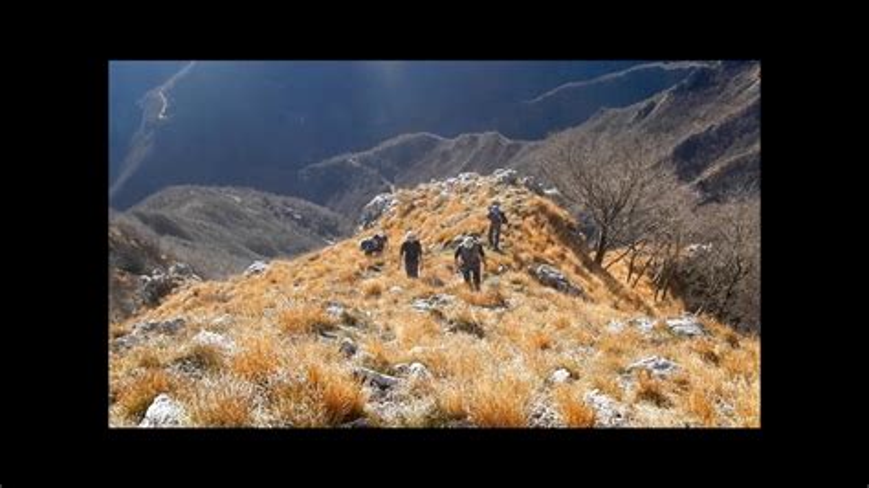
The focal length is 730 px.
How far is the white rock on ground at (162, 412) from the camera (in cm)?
508.6
